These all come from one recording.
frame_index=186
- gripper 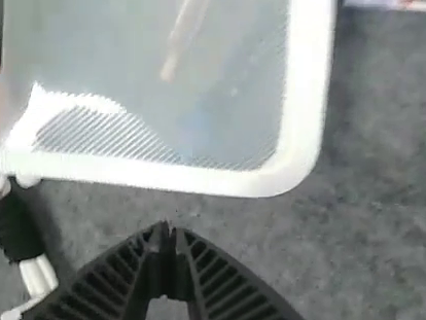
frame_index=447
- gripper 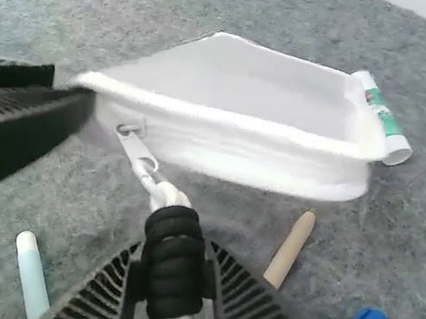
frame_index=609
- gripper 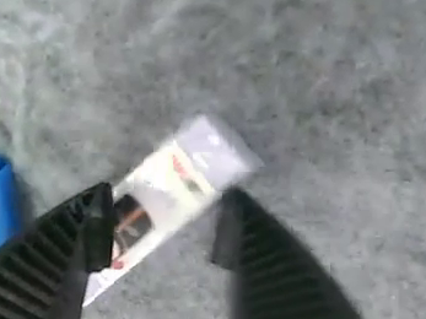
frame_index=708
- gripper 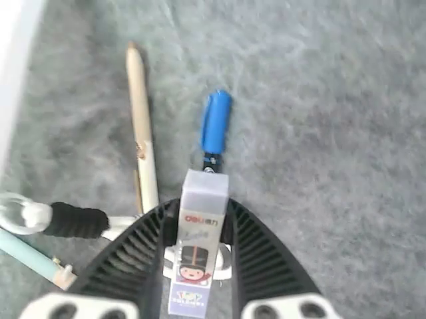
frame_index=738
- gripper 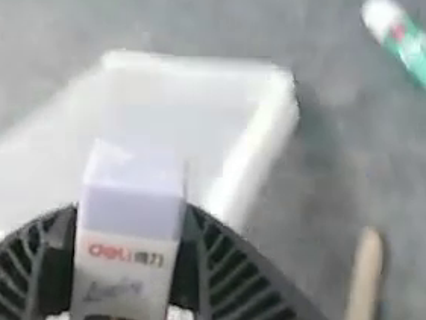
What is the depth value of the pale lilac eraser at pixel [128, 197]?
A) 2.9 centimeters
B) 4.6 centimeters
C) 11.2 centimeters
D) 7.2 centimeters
C
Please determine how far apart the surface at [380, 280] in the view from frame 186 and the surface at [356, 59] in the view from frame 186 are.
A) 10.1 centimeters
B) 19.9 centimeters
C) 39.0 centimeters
A
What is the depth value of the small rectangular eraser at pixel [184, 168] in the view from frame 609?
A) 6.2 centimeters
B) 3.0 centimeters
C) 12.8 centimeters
C
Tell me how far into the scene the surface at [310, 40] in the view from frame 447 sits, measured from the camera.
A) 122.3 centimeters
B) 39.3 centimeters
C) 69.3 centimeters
B
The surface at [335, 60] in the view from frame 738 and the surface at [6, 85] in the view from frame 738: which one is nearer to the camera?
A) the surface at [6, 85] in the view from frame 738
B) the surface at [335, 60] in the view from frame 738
B
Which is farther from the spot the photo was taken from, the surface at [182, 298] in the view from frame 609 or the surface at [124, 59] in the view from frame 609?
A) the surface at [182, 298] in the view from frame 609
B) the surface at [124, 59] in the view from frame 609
A
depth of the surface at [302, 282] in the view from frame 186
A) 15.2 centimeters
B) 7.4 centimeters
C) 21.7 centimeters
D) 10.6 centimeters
C
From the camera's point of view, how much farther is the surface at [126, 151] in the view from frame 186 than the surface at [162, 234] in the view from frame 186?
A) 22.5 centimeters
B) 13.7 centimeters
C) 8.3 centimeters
C
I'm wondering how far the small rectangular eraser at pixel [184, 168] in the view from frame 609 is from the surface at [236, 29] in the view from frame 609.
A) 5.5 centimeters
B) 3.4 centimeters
B
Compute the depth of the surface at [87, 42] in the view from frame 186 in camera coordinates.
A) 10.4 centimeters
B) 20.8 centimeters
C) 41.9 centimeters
B
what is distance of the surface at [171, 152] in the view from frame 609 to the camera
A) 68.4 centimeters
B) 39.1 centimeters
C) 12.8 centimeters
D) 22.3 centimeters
C
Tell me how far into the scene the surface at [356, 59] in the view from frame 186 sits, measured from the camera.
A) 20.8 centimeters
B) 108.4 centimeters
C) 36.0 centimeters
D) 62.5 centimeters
A
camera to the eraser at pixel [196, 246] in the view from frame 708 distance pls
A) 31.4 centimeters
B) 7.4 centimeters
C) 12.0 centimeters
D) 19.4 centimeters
C
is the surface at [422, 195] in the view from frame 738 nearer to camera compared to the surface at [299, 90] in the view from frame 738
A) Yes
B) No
A
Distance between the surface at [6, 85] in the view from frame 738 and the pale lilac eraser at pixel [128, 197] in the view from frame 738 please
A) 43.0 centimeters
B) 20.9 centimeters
A
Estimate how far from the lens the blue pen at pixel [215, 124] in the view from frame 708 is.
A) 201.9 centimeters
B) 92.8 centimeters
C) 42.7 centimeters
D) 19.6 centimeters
D
